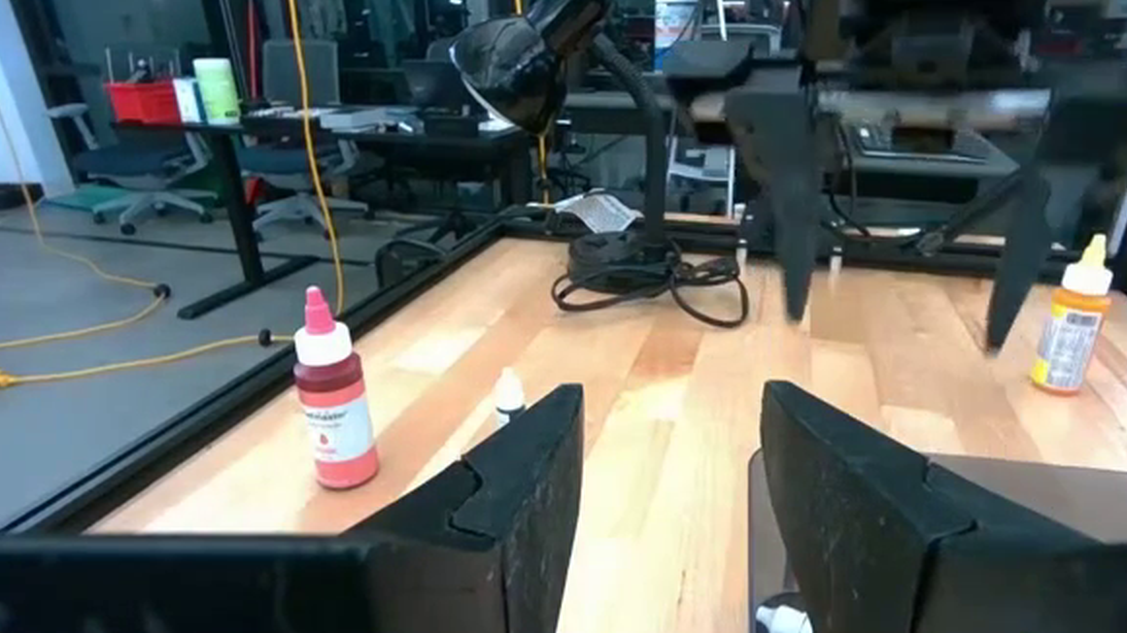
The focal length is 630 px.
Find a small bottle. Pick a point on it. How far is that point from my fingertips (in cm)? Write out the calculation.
Where the fingertips would meet: at (680, 413), depth ≈ 11.0 cm
Small bottle: at (329, 381), depth ≈ 34.0 cm
Ahead = object depth - fingertip depth = 34.0 - 11.0 = 23.0 cm
Right of the fingertips ≈ -16.9 cm
Down from the fingertips ≈ 2.3 cm
Straight-line distance = √(ahead² + right² + down²) = √(23.0² + (-16.9)² + 2.3²) = 28.6 cm
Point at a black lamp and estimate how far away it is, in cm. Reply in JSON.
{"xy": [510, 51], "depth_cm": 61.0}
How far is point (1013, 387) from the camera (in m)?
0.483
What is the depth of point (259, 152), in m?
3.518
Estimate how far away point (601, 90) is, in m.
1.184
